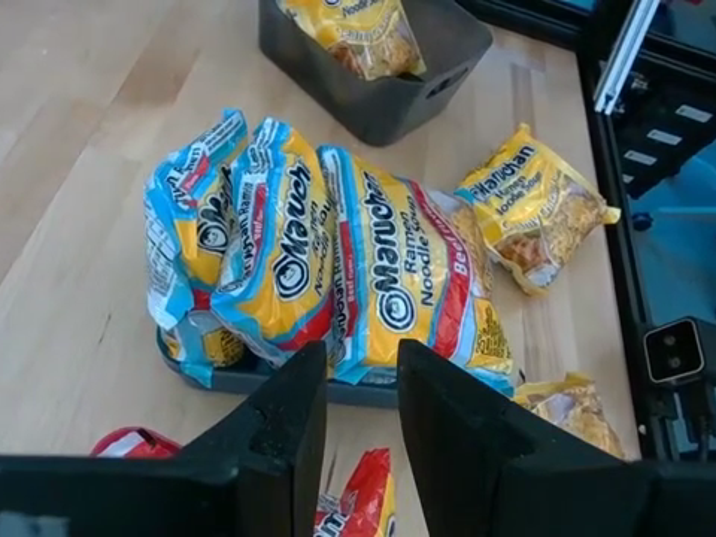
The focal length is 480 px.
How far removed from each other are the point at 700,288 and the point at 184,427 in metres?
1.966

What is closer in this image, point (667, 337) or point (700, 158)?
point (667, 337)

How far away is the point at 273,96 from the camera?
17.86 inches

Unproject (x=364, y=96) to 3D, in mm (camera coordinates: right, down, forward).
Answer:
(5, -148, 419)

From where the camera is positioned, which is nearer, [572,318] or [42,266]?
[42,266]

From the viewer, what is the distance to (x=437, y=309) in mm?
249

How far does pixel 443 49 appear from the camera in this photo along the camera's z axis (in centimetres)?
46.1

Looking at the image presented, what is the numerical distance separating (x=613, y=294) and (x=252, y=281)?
37.4 centimetres

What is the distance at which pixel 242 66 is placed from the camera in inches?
18.21

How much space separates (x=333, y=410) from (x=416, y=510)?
0.081 m

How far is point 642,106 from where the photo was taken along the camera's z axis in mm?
695

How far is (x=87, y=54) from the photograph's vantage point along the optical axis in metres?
0.414

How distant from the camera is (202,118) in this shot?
415mm

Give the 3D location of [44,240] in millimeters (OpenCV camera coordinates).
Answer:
(-221, -20, 319)

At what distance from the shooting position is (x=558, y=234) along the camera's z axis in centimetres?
41.3

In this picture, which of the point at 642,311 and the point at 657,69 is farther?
the point at 657,69

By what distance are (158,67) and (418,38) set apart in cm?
24.6
